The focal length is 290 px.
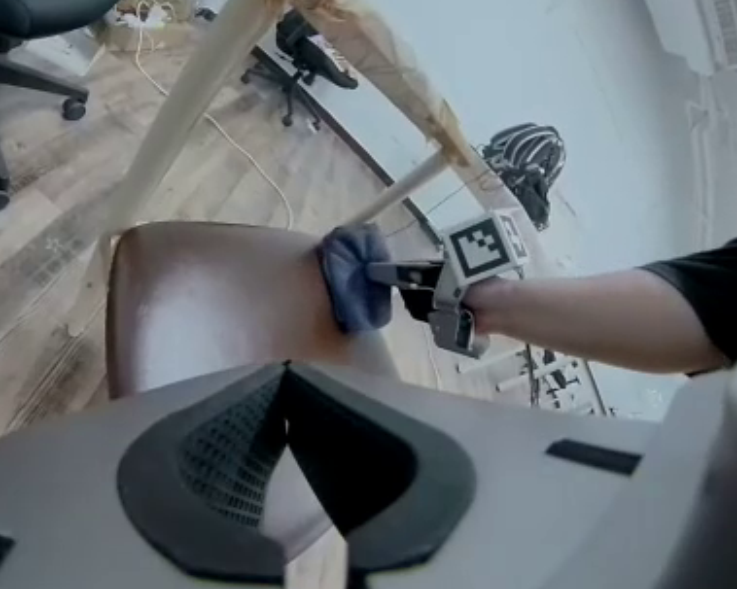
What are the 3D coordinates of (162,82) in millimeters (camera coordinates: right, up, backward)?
(-807, 852, -784)

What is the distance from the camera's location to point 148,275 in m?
0.21

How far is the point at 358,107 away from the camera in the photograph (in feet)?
6.76

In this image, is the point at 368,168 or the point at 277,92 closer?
the point at 277,92

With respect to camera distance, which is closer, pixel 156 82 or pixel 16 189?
pixel 16 189

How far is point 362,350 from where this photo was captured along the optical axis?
0.45 metres

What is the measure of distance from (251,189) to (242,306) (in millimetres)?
897

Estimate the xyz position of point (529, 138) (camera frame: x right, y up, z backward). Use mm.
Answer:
(837, 706, -1306)

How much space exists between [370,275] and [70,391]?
22.39 inches

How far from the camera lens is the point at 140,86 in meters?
0.68

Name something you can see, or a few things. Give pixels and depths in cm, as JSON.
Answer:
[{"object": "seat", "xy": [218, 302], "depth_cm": 26.4}]

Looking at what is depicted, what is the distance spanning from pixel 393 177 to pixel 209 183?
6.505ft

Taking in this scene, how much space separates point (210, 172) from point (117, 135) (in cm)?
34.8

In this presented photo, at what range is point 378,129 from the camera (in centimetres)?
220.8

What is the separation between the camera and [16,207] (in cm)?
31.1

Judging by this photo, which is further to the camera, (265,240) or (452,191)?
(452,191)

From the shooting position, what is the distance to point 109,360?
0.17 metres

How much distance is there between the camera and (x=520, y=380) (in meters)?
2.48
